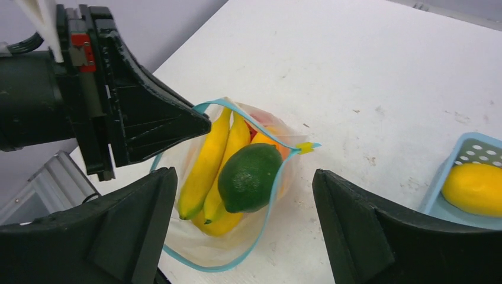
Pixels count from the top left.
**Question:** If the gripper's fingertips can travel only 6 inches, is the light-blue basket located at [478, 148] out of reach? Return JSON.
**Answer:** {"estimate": true}

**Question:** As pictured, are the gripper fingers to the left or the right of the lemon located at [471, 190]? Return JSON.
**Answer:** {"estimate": "left"}

